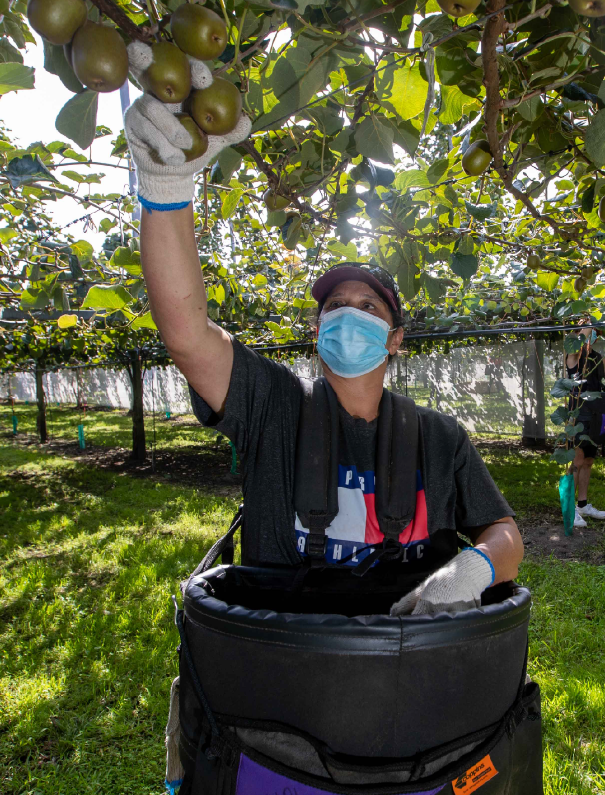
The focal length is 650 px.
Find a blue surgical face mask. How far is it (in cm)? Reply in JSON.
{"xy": [352, 341], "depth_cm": 124.8}
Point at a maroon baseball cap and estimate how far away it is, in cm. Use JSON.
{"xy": [359, 275], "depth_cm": 129.9}
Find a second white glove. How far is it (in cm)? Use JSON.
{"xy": [450, 586], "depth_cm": 91.4}
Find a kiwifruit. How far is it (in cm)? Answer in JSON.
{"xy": [99, 57], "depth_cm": 65.8}
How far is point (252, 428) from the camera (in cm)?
110.5
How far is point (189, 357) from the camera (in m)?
1.001
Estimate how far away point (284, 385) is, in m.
1.139
